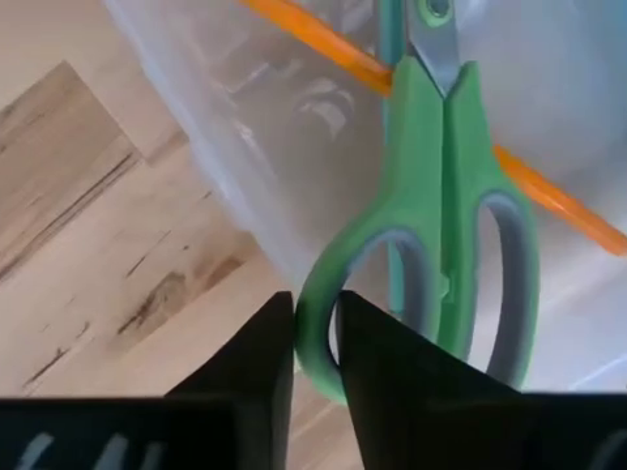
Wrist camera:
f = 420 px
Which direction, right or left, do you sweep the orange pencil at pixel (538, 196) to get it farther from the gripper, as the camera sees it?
right

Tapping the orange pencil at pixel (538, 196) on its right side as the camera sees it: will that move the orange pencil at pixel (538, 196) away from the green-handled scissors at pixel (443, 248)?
no

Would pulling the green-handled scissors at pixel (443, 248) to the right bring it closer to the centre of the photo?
no

